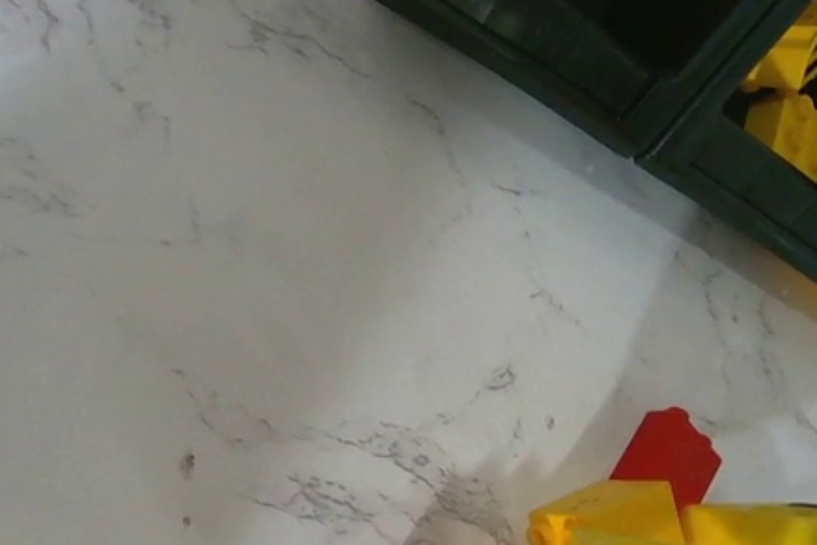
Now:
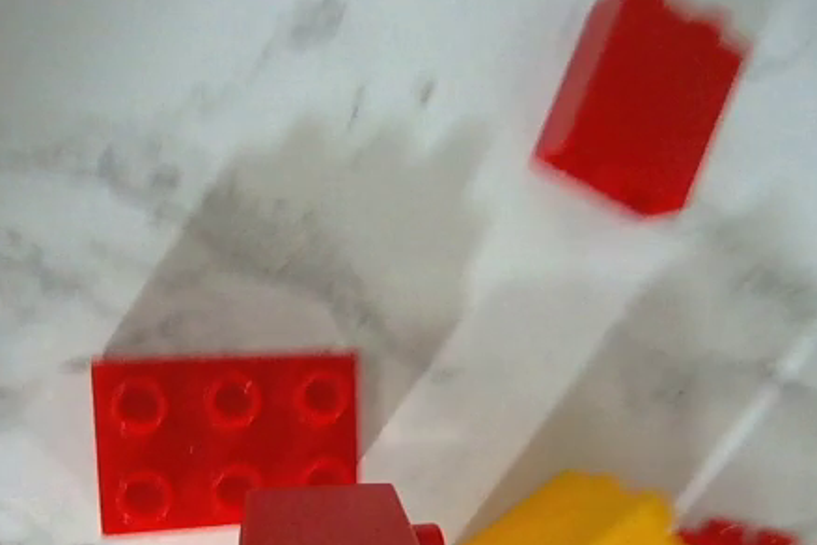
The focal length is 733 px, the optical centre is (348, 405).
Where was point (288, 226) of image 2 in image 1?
[478, 494]
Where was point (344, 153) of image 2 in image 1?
[508, 455]
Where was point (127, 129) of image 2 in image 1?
[405, 432]
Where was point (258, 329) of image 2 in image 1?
out of view
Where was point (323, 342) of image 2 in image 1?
out of view
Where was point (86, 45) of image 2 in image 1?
[391, 385]
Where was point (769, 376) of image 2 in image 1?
out of view
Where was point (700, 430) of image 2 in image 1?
out of view
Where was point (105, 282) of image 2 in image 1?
[383, 518]
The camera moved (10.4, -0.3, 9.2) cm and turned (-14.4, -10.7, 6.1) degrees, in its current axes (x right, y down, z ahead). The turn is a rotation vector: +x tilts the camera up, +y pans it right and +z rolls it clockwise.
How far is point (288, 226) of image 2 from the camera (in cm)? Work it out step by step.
Same point in image 1: (478, 494)
Lens distortion: small
With the camera's turn undone = (478, 494) rotated by (14.4, 10.7, -6.1) degrees = (626, 286)
Parallax in x = 626 - 288 = 338 px
Pixels from centre = 626 - 348 = 278 px
Depth = (focal length * move right - pixels from centre * move ahead) / parallax = (733 * 10.4 - 278 * 9.2) / 338 = (7623.2 - 2557.6) / 338 = 5065.6 / 338 = 15.0 cm
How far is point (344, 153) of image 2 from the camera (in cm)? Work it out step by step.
Same point in image 1: (508, 455)
Lens distortion: small
With the camera's turn undone = (508, 455) rotated by (14.4, 10.7, -6.1) degrees = (659, 240)
Parallax in x = 659 - 344 = 315 px
Pixels from centre = 659 - 348 = 311 px
Depth = (focal length * move right - pixels from centre * move ahead) / parallax = (733 * 10.4 - 311 * 9.2) / 315 = (7623.2 - 2861.2) / 315 = 4762 / 315 = 15.1 cm
